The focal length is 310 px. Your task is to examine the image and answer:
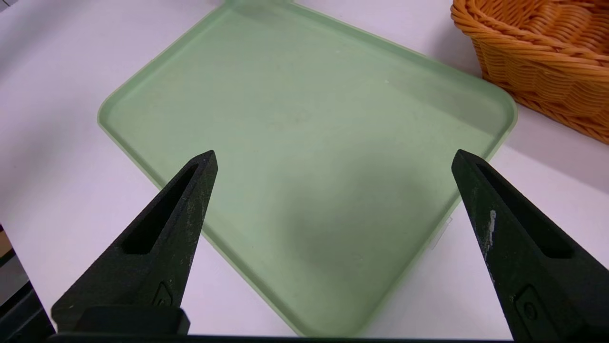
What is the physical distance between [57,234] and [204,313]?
0.618 ft

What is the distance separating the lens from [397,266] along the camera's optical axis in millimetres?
232

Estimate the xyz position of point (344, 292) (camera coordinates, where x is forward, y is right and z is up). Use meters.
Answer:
(0.231, 0.028, -0.089)

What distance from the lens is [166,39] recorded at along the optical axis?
426 millimetres

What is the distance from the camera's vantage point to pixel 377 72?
323 mm

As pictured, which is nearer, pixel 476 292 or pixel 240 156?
pixel 476 292

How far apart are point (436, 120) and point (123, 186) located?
0.319 m

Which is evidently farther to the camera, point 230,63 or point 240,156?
point 230,63

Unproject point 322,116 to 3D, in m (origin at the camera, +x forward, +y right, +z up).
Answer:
(0.310, 0.015, 0.057)

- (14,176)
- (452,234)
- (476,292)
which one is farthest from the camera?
(14,176)

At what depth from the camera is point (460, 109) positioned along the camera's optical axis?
28.3cm

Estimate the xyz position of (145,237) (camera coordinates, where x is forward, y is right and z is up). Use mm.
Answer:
(81, -43, -17)

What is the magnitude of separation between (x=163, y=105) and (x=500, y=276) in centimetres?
37.0

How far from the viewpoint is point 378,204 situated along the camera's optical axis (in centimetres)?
25.7

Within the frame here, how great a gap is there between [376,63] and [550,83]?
15.6 centimetres

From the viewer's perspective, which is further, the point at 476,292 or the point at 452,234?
the point at 452,234

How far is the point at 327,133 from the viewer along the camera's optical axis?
29.9 cm

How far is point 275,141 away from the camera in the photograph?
1.007ft

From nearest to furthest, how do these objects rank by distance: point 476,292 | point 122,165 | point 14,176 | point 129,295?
point 129,295 → point 476,292 → point 122,165 → point 14,176

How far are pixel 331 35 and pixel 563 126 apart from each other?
0.246 meters

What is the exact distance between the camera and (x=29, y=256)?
30.3 centimetres

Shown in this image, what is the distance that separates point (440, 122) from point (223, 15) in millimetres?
321

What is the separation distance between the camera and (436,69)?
306 millimetres
